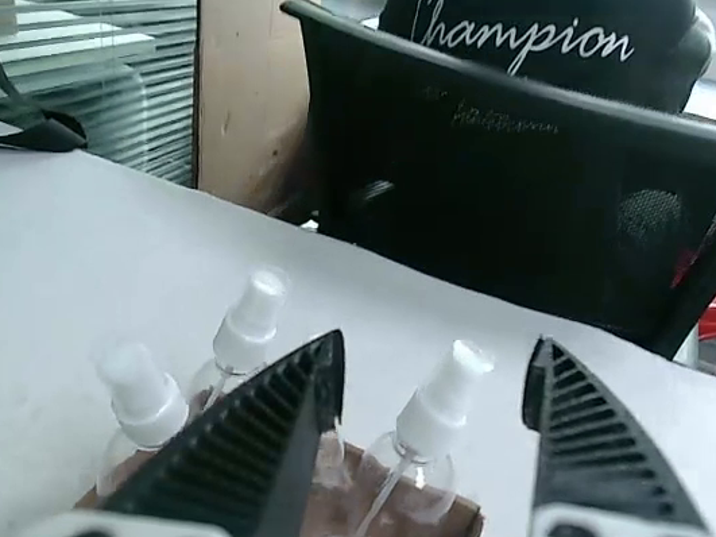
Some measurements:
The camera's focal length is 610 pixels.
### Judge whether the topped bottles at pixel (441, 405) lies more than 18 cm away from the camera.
yep

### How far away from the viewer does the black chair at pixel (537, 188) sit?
53.2 cm

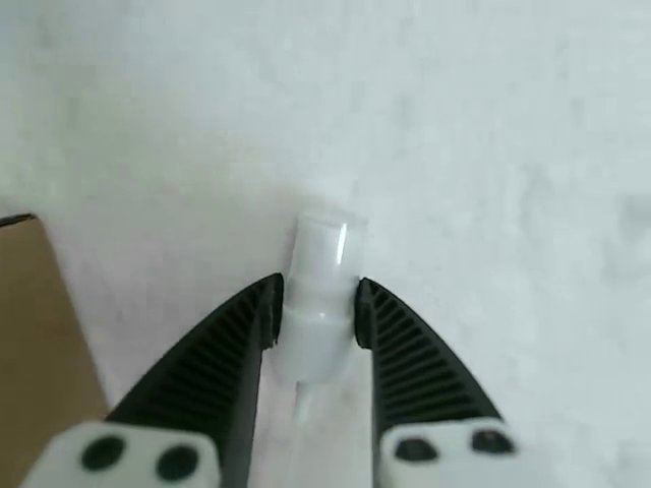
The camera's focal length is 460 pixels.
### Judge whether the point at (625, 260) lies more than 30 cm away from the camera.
nope

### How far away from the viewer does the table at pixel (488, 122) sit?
12.6 cm

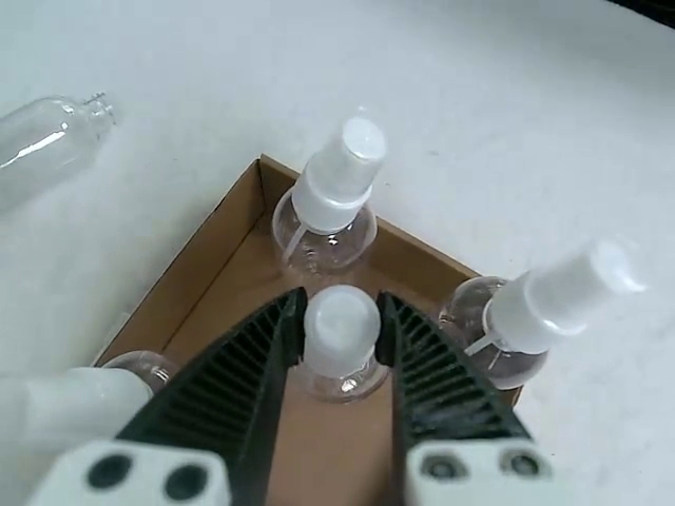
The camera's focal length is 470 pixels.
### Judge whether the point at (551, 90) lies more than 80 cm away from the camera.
nope

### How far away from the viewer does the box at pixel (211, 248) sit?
23.6 cm

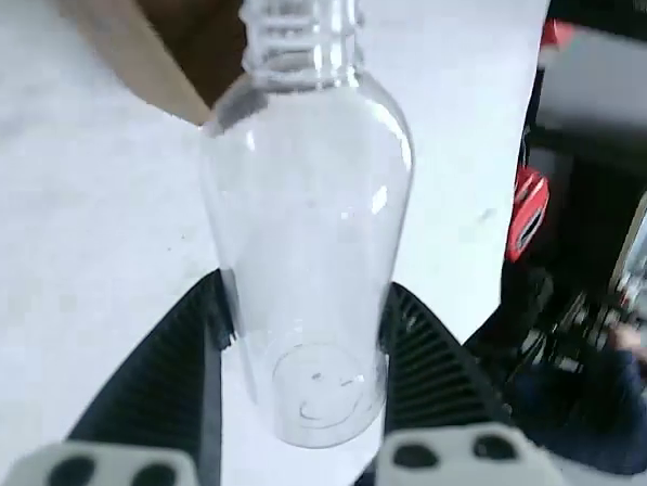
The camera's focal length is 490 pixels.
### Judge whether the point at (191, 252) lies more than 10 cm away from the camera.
yep

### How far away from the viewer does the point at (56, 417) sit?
21.4 cm

